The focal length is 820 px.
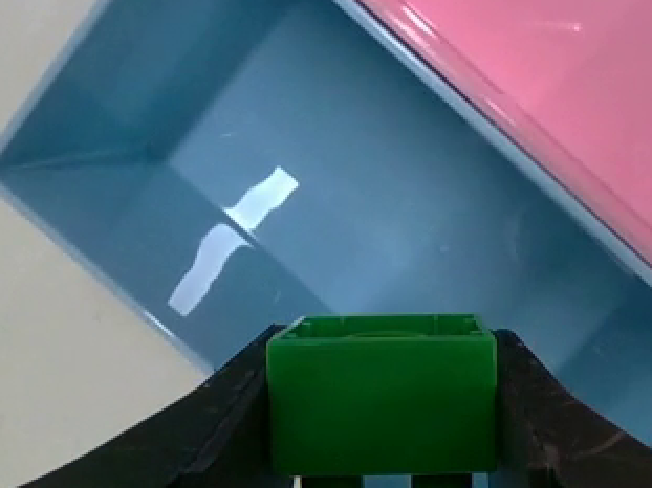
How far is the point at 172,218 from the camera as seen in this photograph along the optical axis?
20.6cm

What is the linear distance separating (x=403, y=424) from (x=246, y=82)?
0.439 feet

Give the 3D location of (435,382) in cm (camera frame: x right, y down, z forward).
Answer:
(1.5, 1.9, 11.1)

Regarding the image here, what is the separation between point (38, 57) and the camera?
23.9 centimetres

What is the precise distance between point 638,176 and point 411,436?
0.12 meters

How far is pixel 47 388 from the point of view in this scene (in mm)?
258

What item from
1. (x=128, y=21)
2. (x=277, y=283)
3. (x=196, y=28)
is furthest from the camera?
(x=277, y=283)

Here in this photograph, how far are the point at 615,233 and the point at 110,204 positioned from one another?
4.34 inches

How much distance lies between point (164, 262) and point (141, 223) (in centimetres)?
1.4

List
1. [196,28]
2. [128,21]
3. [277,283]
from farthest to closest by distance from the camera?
[277,283]
[196,28]
[128,21]

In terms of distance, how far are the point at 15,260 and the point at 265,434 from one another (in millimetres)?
155

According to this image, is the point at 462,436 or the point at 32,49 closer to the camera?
the point at 462,436

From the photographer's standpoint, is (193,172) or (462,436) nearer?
(462,436)

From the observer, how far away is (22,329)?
10.09 inches

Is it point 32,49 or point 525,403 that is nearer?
point 525,403

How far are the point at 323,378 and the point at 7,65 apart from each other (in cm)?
17.1

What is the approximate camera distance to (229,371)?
4.77 inches

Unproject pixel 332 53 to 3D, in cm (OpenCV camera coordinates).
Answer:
(0.2, -5.0, 21.6)

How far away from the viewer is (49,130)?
175 mm

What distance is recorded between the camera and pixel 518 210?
0.697 feet

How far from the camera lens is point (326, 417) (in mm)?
113

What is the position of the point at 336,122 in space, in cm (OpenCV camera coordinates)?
(0.3, -3.2, 22.0)

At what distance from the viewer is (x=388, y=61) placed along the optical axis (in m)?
0.21
